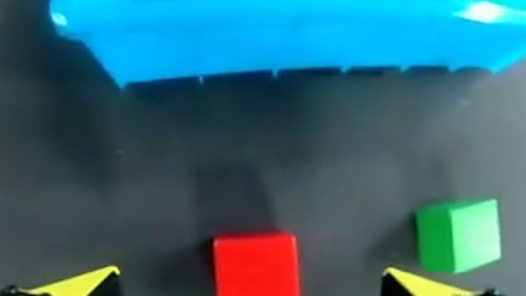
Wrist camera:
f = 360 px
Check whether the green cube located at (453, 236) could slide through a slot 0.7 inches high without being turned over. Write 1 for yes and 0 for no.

0

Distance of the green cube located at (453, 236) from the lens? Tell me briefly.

5.2 inches, roughly.

